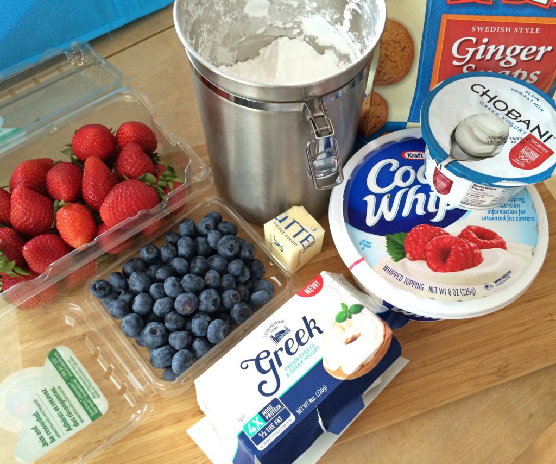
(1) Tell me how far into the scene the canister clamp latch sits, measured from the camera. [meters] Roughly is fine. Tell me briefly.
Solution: The range from the camera to the canister clamp latch is 0.51 m.
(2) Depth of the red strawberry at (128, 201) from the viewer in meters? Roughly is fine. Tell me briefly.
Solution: The depth of the red strawberry at (128, 201) is 0.55 m.
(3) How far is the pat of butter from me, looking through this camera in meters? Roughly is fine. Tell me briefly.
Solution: Along the camera's viewing axis, the pat of butter is 0.55 m out.
